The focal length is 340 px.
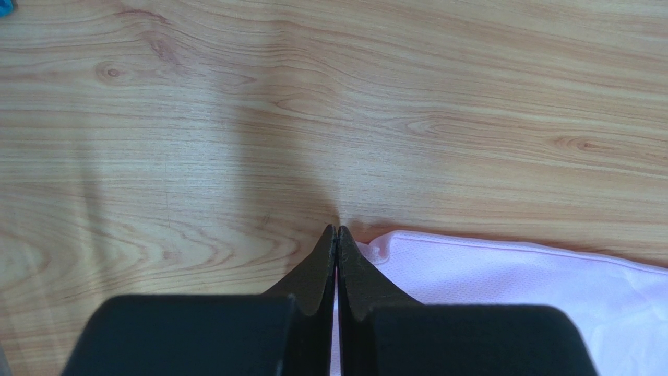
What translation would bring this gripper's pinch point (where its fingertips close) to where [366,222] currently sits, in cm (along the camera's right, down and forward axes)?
(1.3, -0.5, 0.8)

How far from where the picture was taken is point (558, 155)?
0.533 ft

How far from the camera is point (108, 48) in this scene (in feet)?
0.365

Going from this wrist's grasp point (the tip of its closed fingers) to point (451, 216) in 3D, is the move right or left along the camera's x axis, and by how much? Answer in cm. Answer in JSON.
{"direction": "right", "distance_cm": 5.6}

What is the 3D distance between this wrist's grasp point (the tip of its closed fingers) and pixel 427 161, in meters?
0.052

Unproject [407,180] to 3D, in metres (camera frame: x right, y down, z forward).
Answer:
(0.031, -0.005, 0.153)

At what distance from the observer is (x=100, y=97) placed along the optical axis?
0.116m

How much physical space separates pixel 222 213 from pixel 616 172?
0.197 meters

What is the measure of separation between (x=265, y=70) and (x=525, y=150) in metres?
0.122

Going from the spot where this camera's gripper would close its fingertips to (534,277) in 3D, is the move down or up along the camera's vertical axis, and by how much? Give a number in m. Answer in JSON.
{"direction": "down", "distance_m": 0.028}

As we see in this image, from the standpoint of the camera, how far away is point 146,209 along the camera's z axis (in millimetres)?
135

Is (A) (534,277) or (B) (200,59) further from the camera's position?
(A) (534,277)

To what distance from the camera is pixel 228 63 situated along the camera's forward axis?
0.120 m

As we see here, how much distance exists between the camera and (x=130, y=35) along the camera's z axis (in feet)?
0.364

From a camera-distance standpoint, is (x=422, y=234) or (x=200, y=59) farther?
(x=422, y=234)

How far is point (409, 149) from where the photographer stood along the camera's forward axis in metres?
0.147

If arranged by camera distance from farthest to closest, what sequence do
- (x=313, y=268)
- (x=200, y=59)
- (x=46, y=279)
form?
(x=46, y=279) > (x=200, y=59) > (x=313, y=268)

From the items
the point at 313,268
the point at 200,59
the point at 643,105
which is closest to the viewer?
the point at 313,268

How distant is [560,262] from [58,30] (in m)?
0.244

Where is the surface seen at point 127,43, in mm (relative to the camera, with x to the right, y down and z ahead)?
(-70, -49, 112)

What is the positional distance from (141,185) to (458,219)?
141 millimetres

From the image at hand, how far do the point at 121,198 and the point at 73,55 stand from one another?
2.05 inches

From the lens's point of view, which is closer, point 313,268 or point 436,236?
point 313,268

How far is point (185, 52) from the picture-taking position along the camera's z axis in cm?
11.6

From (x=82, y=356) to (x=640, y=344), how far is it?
318 mm

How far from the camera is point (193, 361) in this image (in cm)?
2.9

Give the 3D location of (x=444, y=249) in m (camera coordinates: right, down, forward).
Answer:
(0.052, 0.029, 0.168)
